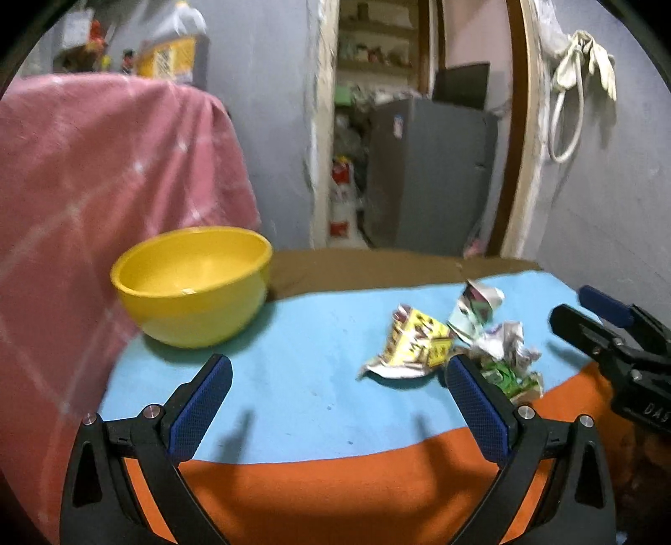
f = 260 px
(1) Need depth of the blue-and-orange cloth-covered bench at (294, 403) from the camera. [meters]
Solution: ~0.151 m.
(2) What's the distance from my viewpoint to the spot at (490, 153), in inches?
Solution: ~37.2 in.
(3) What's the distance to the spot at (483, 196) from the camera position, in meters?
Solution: ~1.058 m.
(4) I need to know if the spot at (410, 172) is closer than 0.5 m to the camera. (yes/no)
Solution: No.
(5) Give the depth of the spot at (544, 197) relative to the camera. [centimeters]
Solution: ~66.8 cm.
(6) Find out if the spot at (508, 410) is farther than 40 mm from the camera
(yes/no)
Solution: Yes.
